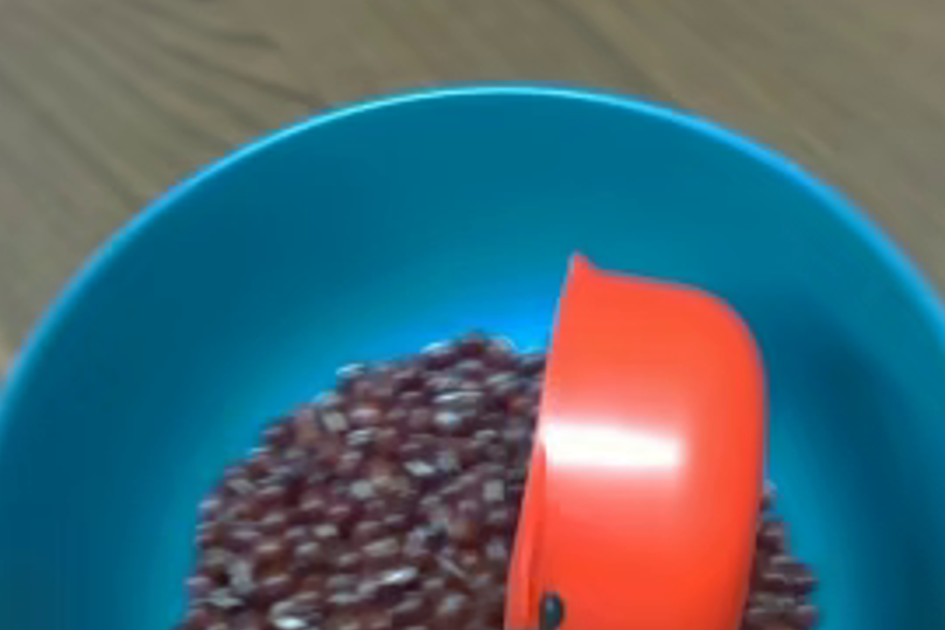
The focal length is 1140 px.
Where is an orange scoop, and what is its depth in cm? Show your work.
Position in the image: (642, 505)
Edges: (530, 472), (757, 512)
Size in the image = √((757 - 530)² + (512 - 472)²) = 230 px
True size ≈ 3.0 cm
Distance = focal length × true size / size in the image = 1140 × 3.0 / 230 = 14.9 cm
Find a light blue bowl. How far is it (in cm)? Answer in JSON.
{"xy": [376, 232], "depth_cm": 24.3}
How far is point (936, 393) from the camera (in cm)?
19.8
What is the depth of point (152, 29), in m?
0.382
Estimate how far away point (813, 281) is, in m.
0.222
